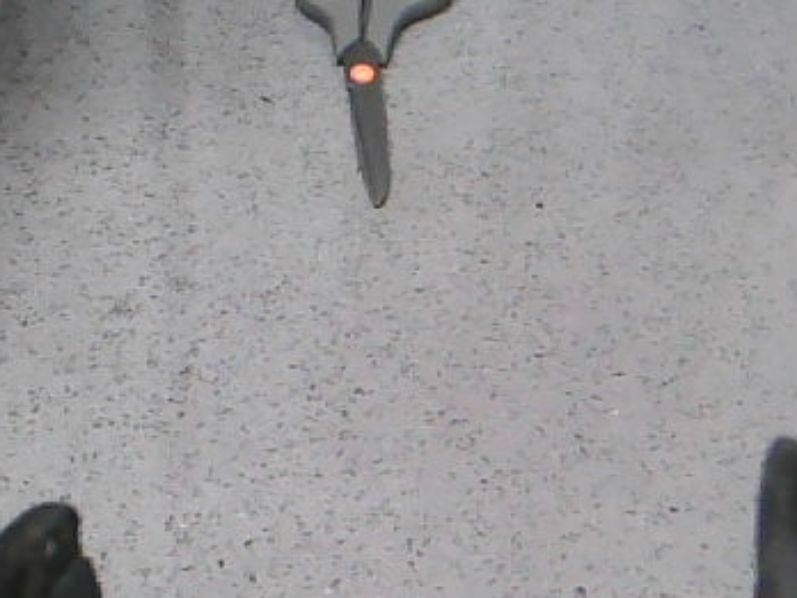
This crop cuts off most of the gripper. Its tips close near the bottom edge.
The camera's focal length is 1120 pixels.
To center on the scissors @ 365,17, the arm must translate left.
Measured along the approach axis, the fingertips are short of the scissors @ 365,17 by 45 cm.
